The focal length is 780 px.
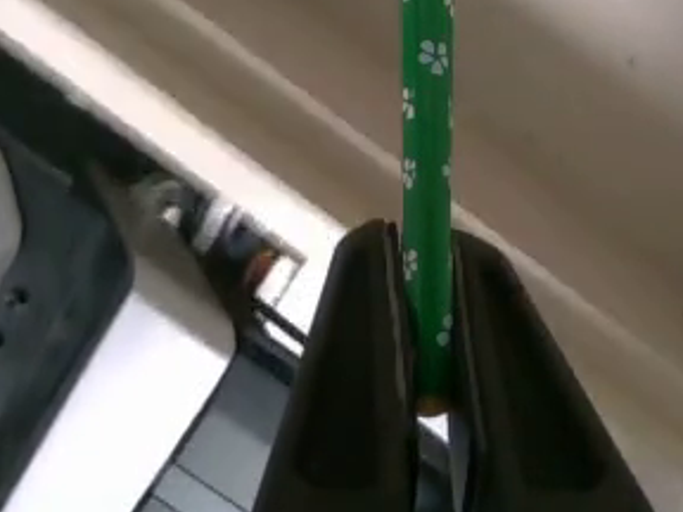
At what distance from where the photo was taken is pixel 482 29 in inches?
15.42

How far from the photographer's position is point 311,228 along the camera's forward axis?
24.7cm

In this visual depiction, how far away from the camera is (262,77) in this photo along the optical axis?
0.290 meters

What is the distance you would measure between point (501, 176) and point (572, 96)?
0.198ft

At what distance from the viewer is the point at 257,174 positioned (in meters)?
0.251

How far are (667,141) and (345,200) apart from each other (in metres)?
0.211

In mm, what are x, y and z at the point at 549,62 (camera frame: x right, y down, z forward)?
(105, -97, 389)

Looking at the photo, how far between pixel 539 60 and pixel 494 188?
8.4 cm

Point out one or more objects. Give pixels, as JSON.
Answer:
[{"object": "chopstick", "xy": [423, 41]}]

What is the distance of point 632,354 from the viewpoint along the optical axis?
277mm

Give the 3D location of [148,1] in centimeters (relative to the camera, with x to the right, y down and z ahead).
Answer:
(-7.1, -9.4, 29.0)

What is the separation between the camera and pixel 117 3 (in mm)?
285

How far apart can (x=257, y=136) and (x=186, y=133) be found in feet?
0.082

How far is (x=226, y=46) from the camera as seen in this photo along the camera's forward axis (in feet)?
0.946

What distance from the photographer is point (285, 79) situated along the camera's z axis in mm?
290
